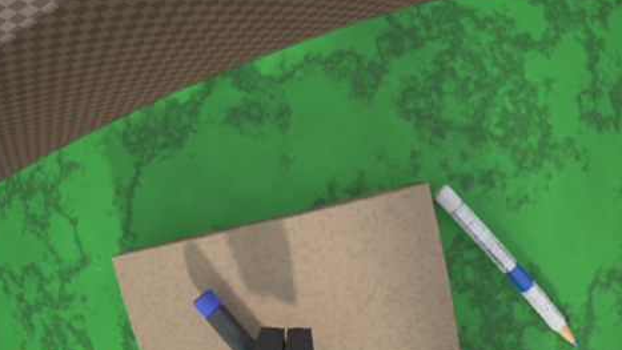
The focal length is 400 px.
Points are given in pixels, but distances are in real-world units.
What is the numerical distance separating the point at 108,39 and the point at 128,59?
6.3 centimetres

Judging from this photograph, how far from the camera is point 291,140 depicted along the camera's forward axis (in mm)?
184

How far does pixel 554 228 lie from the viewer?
0.171 meters

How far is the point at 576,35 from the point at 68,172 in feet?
0.932

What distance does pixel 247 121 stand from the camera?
0.186 metres

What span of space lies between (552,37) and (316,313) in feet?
0.571

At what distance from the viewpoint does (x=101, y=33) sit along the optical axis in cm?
34.0

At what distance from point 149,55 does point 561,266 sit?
449 mm

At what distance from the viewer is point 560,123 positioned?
0.559 feet

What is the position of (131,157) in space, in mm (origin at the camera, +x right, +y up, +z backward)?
(-93, 9, -193)

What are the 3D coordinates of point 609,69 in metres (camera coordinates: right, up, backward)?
(0.157, 0.056, -0.167)

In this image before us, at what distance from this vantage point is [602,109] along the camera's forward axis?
167 millimetres

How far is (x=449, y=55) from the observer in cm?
17.6

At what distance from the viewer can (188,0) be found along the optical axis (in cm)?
35.0
